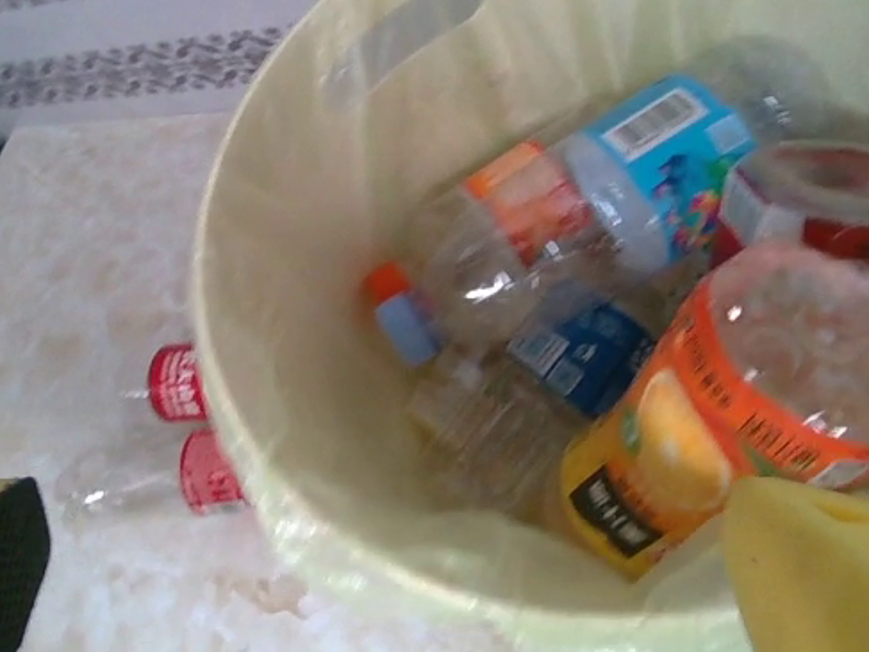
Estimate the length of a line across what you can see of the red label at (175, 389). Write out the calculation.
Physical span ≈ 5.6 cm
Edges: (166, 348), (182, 419)
Apparent span = √((182 − 166)² + (419 − 348)²) = 73 px
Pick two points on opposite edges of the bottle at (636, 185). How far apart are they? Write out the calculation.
Physical span ≈ 20.6 cm
Edges: (379, 313), (825, 92)
Apparent span = √((825 − 379)² + (313 − 92)²) = 498 px
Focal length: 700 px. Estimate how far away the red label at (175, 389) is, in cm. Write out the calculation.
Depth = focal length × physical span / apparent span = 700 × 5.6 / 73 = 53.7 cm
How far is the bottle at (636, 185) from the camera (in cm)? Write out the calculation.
Depth = focal length × physical span / apparent span = 700 × 20.6 / 498 = 29.0 cm
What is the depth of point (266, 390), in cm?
22.7
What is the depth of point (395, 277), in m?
0.35
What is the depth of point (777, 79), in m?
0.29
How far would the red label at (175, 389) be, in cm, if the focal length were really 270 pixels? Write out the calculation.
Depth = focal length × physical span / apparent span = 270 × 5.6 / 73 = 20.7 cm
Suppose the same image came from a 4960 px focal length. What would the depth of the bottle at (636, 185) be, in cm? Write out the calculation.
Depth = focal length × physical span / apparent span = 4960 × 20.6 / 498 = 205.2 cm
